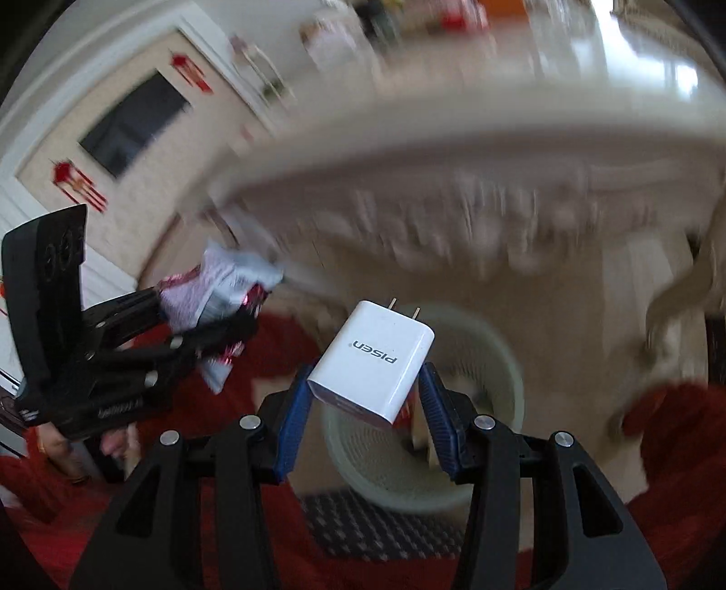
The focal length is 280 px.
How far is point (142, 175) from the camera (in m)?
1.889
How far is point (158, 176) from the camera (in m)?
2.044
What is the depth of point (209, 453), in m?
0.064
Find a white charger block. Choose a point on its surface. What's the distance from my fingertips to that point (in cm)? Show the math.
Where the fingertips would meet: pixel (370, 375), depth ≈ 12.9 cm
White charger block: pixel (366, 371), depth ≈ 10.9 cm
Ahead = object depth − fingertip depth = 10.9 − 12.9 = -2.0 cm
Right of the fingertips ≈ -0.2 cm
Down from the fingertips ≈ -0.7 cm
Straight-line distance = √(ahead² + right² + down²) = √((-2.0)² + (-0.2)² + (-0.7)²) = 2.1 cm
